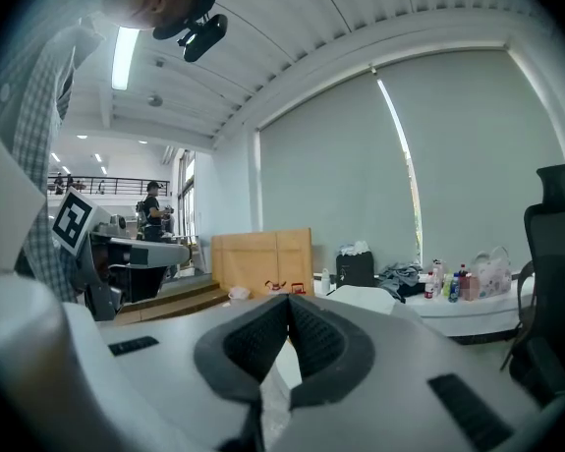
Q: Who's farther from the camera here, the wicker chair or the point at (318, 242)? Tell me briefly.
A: There isn't a wicker chair in this view.
